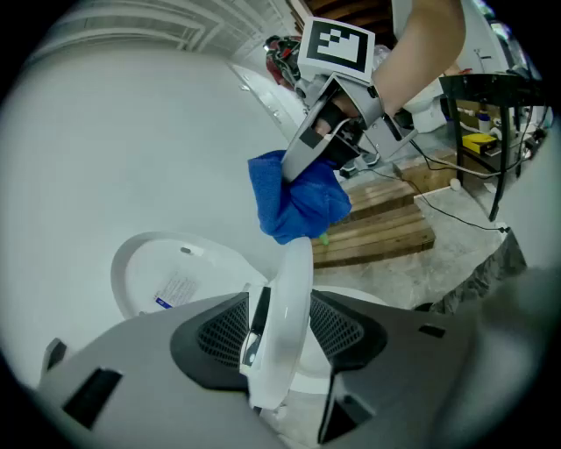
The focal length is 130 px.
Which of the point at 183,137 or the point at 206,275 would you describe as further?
the point at 183,137

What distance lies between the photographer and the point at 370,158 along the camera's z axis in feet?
3.352

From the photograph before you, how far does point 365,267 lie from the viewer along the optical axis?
788 mm

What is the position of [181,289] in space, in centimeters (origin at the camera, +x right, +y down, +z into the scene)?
(-33.6, 22.1, 36.9)

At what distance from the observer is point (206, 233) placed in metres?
0.595

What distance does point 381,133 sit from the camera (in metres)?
0.106

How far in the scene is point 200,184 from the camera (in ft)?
2.062

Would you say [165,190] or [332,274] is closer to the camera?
[165,190]

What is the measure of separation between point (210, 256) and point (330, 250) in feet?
2.789

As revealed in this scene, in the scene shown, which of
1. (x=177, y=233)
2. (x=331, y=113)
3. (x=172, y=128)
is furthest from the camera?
(x=172, y=128)

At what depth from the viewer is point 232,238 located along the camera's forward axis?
70.4 centimetres

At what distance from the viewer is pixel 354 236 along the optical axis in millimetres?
929

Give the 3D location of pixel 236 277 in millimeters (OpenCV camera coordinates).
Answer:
(-184, 219, 524)

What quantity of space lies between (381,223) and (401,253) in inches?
10.35

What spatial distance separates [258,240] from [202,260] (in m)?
0.406

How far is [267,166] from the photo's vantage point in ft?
0.435

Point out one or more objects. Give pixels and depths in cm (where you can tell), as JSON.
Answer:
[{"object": "seat", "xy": [287, 298]}, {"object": "cloth", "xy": [298, 203], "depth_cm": 17.0}]

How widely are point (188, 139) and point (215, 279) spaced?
787 mm
